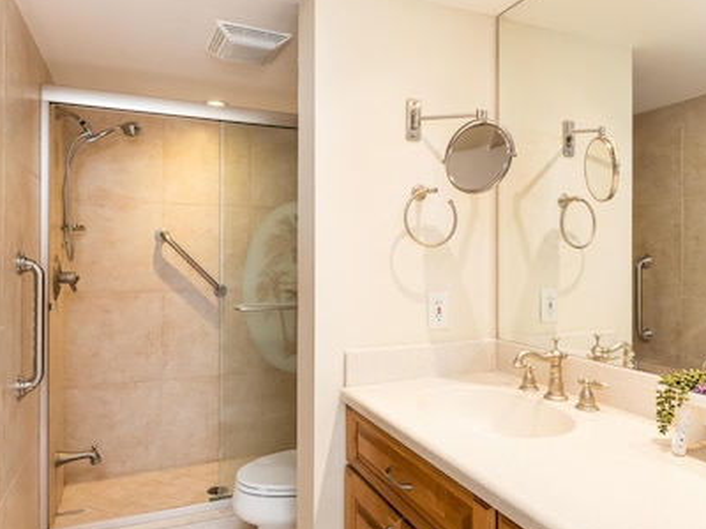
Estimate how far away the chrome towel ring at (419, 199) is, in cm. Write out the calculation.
Edges: (430, 186), (430, 248)
Physical size ≈ 19.9 cm
Apparent size = 248 − 186 = 62 px
Focal length ≈ 490 px
Depth = focal length × physical size / apparent size = 490 × 19.9 / 62 = 157.3 cm
